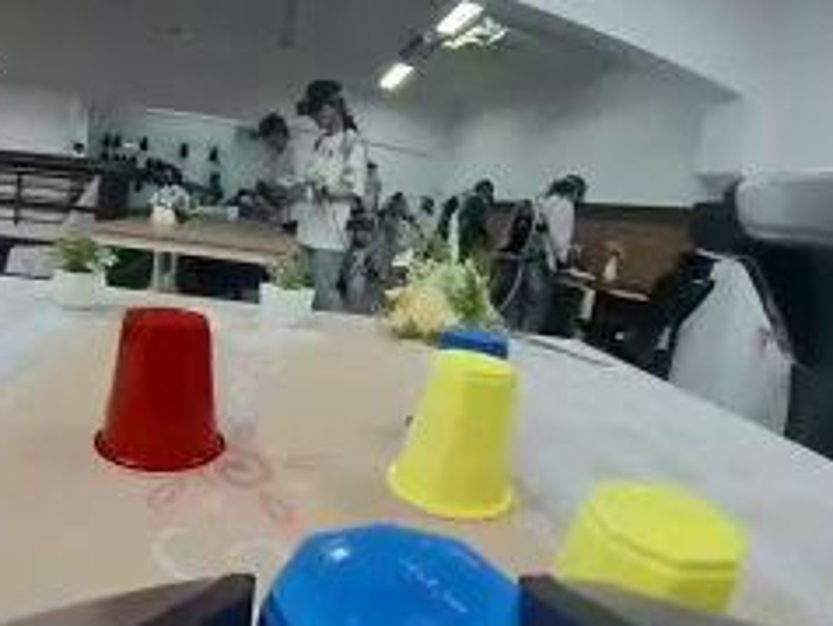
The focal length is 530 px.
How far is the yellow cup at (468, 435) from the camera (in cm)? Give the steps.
True size ≈ 5.4 cm
Edges: (412, 433), (513, 437)
Size in the image = √((513 − 412)² + (437 − 433)²) = 101 px
Distance from the camera = focal length × true size / size in the image = 530 × 5.4 / 101 = 28.3 cm
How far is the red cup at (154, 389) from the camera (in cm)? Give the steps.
True size ≈ 5.4 cm
Edges: (110, 389), (211, 389)
Size in the image = 211 − 110 = 101 px
Distance from the camera = focal length × true size / size in the image = 530 × 5.4 / 101 = 28.3 cm
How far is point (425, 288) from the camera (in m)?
0.664
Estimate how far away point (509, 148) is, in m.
5.173
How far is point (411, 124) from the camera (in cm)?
528.7
